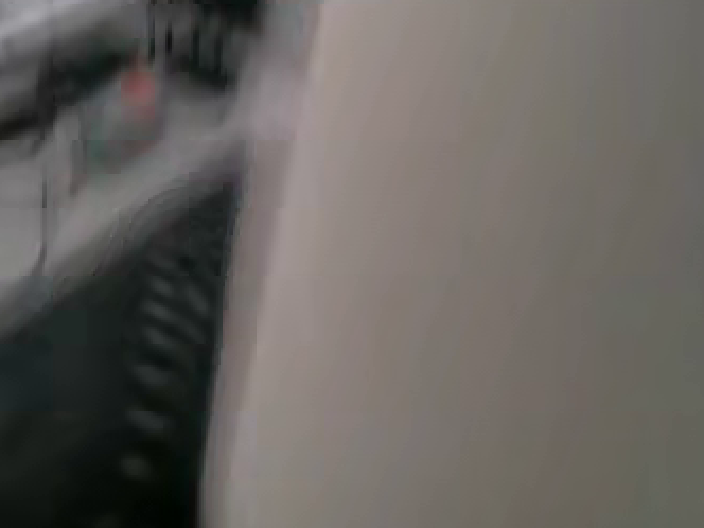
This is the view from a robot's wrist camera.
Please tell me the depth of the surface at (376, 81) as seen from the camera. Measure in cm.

About 5.5 cm

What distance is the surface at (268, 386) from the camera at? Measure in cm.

About 6.8 cm

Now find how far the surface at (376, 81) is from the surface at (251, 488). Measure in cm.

About 3.7 cm

